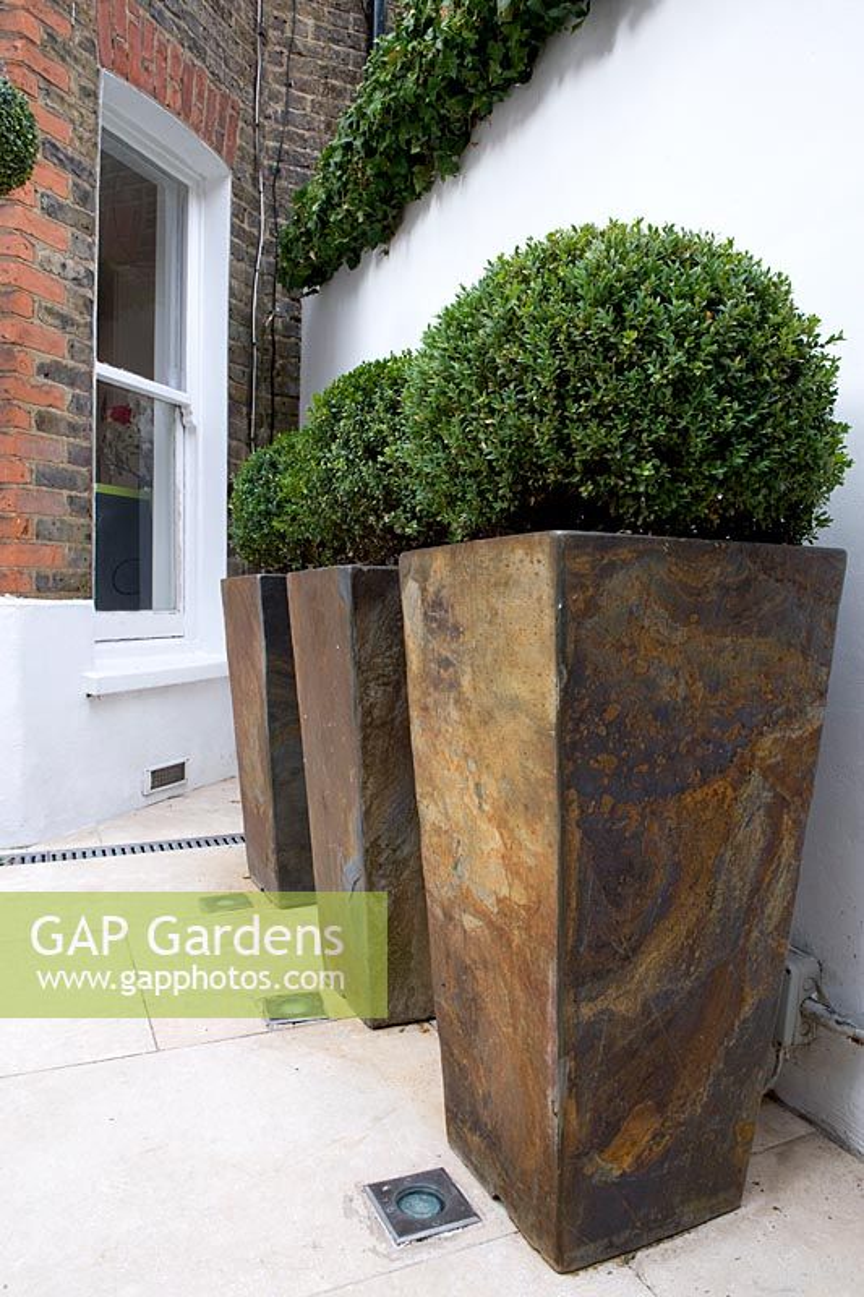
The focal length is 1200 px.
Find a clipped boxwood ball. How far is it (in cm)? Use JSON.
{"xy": [628, 394], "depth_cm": 137.8}
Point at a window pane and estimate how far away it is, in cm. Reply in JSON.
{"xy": [138, 265], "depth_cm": 331.5}
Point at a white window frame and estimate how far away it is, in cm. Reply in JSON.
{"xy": [190, 399], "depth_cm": 347.8}
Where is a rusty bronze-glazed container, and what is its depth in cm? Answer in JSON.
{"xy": [610, 856], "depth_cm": 138.5}
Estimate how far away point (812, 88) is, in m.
1.719
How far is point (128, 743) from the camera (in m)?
3.102
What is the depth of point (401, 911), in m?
1.891
